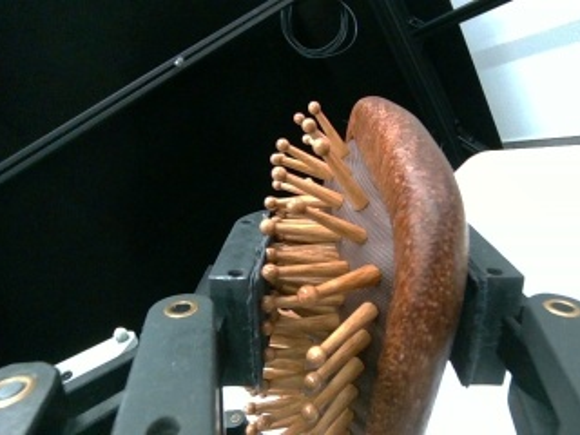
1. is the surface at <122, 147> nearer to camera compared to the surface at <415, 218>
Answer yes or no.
no
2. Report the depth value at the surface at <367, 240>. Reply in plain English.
That's 0.086 meters.
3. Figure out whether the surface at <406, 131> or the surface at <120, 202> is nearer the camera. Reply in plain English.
It looks like the surface at <406, 131> is nearer.
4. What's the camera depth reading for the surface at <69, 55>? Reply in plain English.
About 1.077 meters.
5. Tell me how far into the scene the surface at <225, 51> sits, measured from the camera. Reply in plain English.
About 1.234 meters from the camera.
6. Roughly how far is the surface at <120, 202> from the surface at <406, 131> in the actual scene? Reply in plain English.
Estimated: 1.205 meters.
